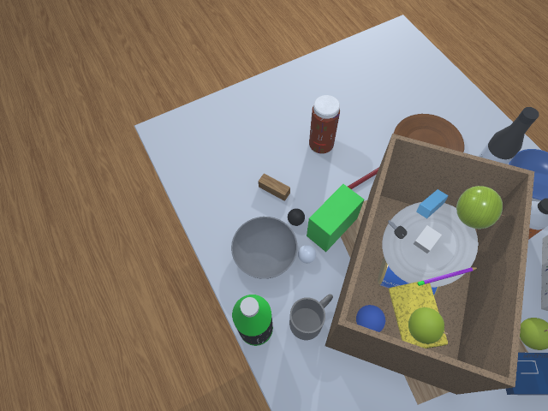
In this picture, how far from the camera is the ball @ (306, 253)?
Answer:
Approximately 87.2cm
camera-to-bowl @ (536, 164) minus camera-to-box @ (334, 217)?
Answer:
Approximately 15.3cm
Check whether the distance from the camera to the block @ (431, 204) exceeds 200cm. Yes or no?
Answer:
No
What's the as-the-crow-flies distance from the ball @ (306, 253) to the block @ (431, 204)?
Answer:
Approximately 26.9cm
